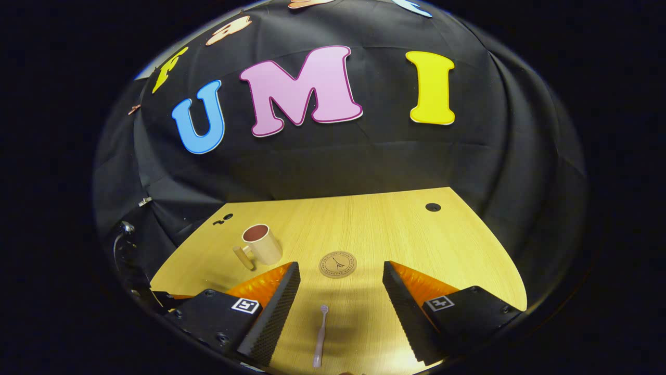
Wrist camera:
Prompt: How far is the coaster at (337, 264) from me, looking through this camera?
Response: The depth of the coaster at (337, 264) is 348 mm.

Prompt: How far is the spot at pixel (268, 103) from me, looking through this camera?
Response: The depth of the spot at pixel (268, 103) is 431 mm.

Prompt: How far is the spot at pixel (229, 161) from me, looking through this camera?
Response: The depth of the spot at pixel (229, 161) is 575 mm.

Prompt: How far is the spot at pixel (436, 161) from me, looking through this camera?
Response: The depth of the spot at pixel (436, 161) is 515 mm.

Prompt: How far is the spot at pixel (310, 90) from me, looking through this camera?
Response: The depth of the spot at pixel (310, 90) is 408 mm.

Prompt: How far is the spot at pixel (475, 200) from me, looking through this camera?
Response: The depth of the spot at pixel (475, 200) is 522 mm.

